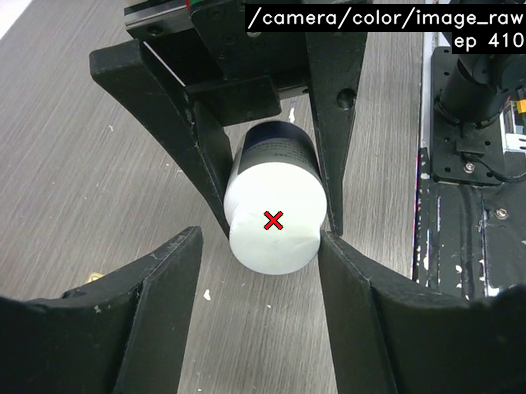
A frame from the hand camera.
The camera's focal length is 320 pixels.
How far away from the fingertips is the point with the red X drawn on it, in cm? 2.0 cm.
